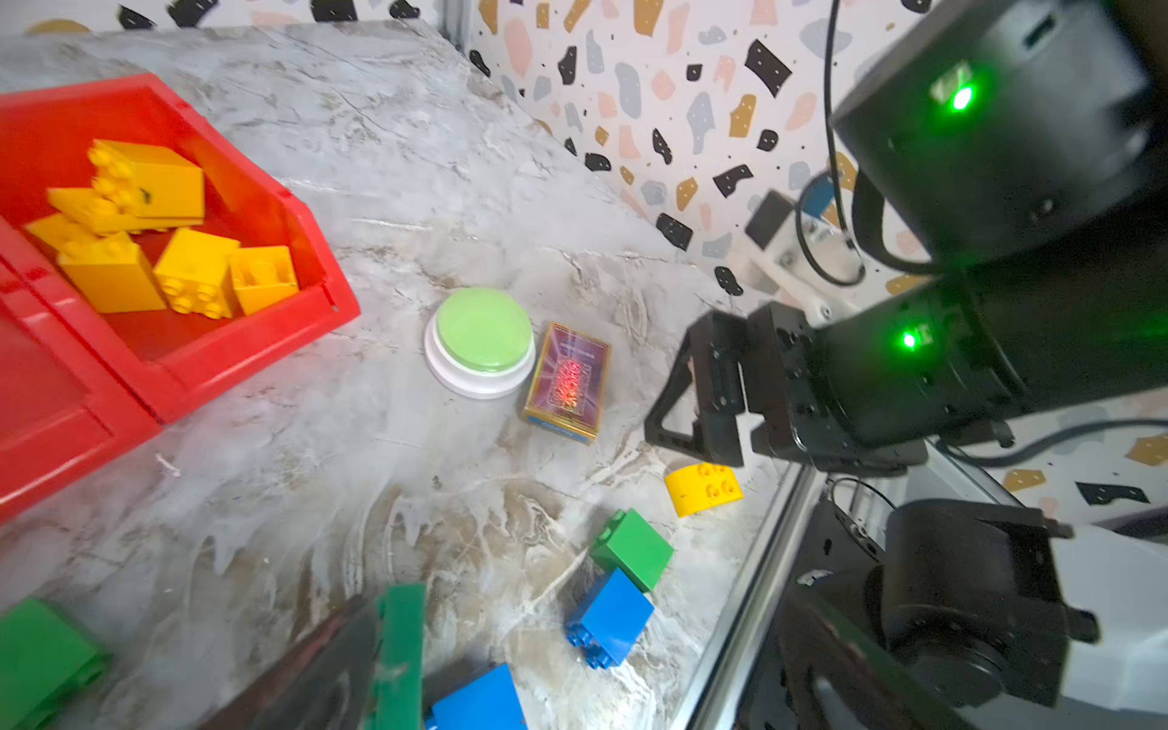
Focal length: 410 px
(1) After a horizontal flip of this frame, like a selfie preview, where would the yellow brick at (192, 275) appear: left or right?
Solution: right
(2) Looking at a see-through print of this image from behind, is the blue lego at (606, 625) to the right or left of the yellow brick at (192, 275)?
Solution: left
